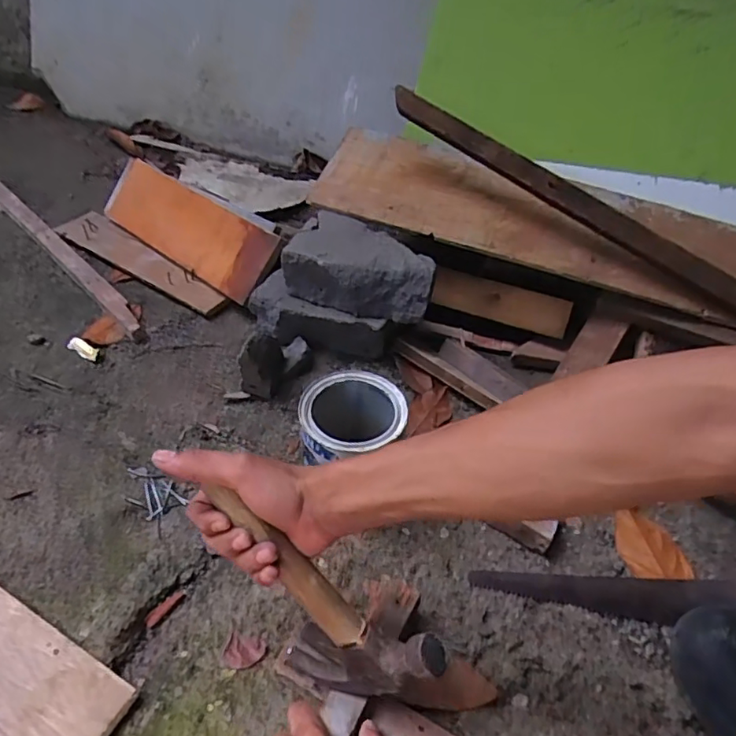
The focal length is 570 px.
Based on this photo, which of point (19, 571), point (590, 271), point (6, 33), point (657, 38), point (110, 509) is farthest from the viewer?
point (6, 33)

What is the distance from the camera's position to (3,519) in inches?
23.50

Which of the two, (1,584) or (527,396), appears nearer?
(527,396)

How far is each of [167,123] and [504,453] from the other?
42.95 inches

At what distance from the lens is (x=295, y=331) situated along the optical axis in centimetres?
78.7

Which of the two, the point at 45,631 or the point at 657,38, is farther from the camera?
the point at 657,38

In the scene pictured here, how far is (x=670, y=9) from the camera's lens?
90.4 centimetres

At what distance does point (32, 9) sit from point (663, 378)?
1373mm

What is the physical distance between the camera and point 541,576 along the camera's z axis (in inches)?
23.79

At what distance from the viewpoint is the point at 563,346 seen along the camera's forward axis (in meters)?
0.81

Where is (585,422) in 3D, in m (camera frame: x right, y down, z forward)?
(0.121, 0.030, 0.317)

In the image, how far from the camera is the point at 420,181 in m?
0.82

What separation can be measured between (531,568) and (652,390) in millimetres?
372

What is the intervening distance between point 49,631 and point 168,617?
103 mm

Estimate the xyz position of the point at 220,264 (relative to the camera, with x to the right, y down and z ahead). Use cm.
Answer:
(-21.9, -15.2, 83.7)

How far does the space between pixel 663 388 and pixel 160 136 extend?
45.03 inches

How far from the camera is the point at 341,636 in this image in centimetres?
43.0

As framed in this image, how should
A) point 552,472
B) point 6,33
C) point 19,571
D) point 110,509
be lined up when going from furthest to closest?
point 6,33, point 110,509, point 19,571, point 552,472

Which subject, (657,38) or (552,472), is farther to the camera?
(657,38)

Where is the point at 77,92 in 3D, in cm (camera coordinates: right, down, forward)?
(-59.2, -56.2, 115.3)

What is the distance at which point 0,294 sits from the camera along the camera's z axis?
0.83 meters

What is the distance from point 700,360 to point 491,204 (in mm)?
556

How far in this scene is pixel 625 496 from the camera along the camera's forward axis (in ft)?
1.05
